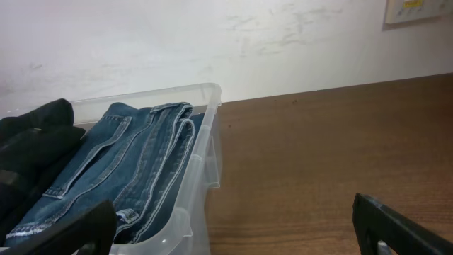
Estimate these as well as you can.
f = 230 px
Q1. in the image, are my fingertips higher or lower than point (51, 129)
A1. lower

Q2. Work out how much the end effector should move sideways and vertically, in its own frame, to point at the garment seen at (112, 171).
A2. 130 millimetres to the left and 85 millimetres down

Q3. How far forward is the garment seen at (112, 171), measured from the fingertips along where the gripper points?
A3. 146 millimetres

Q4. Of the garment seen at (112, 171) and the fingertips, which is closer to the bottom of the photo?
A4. the fingertips

